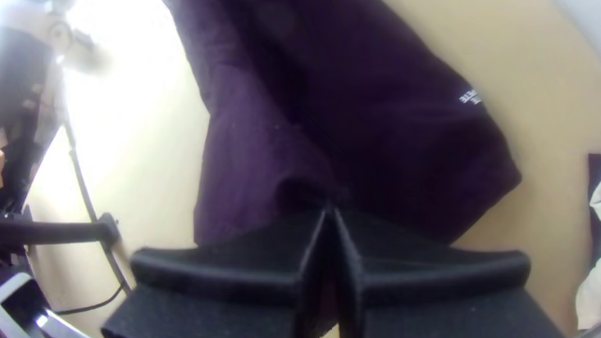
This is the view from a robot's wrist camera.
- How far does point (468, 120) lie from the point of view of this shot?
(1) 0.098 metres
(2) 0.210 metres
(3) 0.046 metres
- (2)
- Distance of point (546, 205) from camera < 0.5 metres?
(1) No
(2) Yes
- (2)
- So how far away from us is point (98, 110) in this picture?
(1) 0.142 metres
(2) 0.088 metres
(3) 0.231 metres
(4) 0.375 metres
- (4)
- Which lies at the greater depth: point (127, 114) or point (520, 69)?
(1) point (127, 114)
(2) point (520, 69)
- (1)
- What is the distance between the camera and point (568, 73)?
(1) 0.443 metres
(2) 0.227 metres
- (2)
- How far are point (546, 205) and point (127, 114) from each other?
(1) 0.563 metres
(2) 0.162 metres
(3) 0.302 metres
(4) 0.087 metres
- (1)
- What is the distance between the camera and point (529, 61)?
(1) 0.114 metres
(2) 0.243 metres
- (2)
